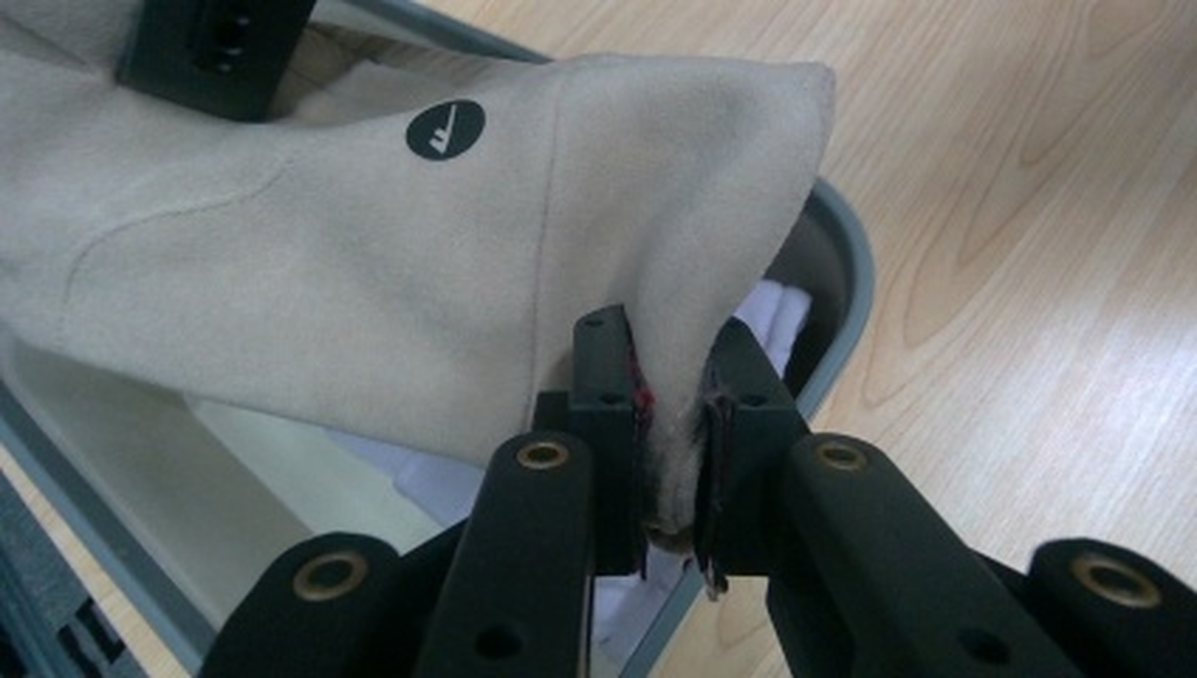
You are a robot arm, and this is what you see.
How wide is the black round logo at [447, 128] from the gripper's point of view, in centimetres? 1.6 centimetres
